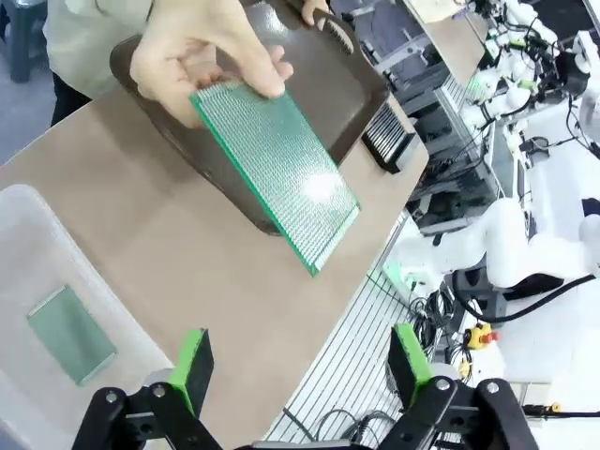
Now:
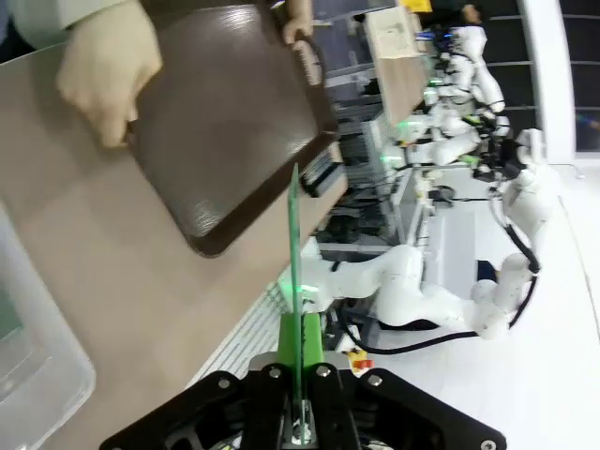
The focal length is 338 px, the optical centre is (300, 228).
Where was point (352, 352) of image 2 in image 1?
[476, 328]
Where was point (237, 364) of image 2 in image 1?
[352, 360]
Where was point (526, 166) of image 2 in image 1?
[589, 74]
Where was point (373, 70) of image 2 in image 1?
[426, 38]
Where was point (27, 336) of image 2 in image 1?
[124, 356]
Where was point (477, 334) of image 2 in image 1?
[594, 276]
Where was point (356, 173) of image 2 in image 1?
[443, 144]
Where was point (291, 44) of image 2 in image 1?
[315, 24]
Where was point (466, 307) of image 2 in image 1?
[577, 250]
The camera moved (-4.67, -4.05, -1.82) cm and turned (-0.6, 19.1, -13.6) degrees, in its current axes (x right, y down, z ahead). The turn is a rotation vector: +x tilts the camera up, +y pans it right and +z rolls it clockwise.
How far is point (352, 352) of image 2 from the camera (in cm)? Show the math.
Match in image 1: (476, 328)
Lens distortion: too large to triangulate
Depth by eye ≈ 134.8 cm
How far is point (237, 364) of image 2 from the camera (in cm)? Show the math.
Match in image 1: (352, 360)
Lens distortion: too large to triangulate
Depth by eye ≈ 86.7 cm
